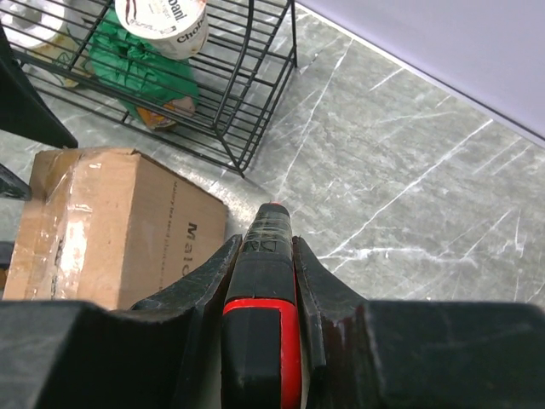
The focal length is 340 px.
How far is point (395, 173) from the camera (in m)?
0.478
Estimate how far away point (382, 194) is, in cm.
47.4
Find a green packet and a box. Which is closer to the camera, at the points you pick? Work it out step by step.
Green packet: at (148, 80), depth ≈ 39.0 cm
Box: at (116, 227), depth ≈ 25.9 cm
Compare the depths: 25.9 < 39.0
Closer to the camera: box
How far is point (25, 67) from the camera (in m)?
0.563
